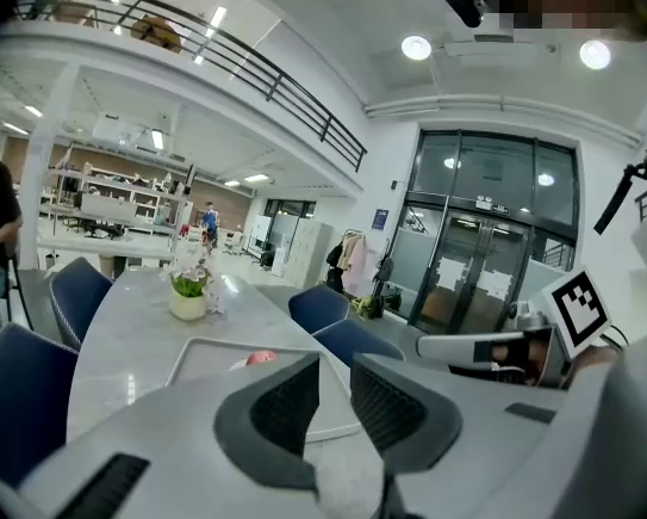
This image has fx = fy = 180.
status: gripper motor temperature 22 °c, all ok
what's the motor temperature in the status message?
22 °c

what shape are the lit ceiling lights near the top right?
round

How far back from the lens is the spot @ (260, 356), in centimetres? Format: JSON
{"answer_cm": 34}

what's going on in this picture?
a gripper is held over a pale table with a tray and a flower pot on it, in a bright two-level room with dark blue chairs and glass doors.

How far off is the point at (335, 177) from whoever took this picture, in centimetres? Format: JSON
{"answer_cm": 363}

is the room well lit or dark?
it's well lit, with several bright ceiling lights on.

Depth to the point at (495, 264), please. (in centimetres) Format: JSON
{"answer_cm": 244}

